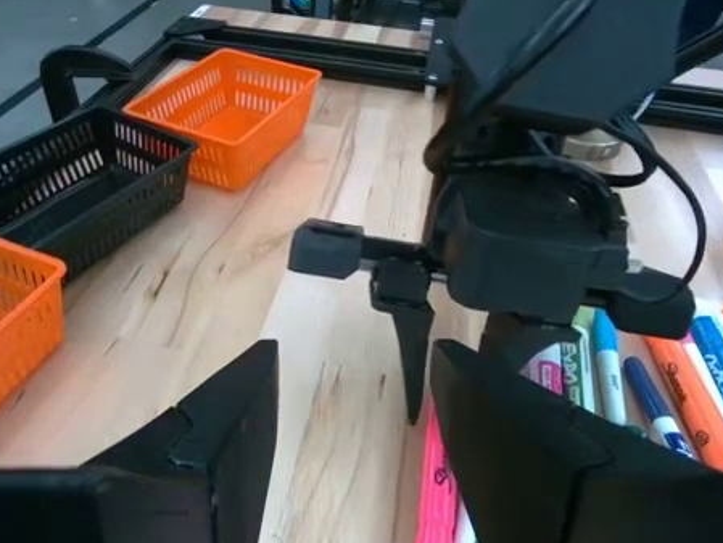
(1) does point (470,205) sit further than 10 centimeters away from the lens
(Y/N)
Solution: Y.
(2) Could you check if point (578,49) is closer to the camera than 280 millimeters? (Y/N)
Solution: Y.
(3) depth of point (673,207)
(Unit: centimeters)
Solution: Approx. 48.1 centimeters.
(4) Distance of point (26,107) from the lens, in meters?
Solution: Approx. 2.167 meters.
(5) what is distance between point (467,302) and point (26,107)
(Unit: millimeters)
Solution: Approx. 2593 millimeters.
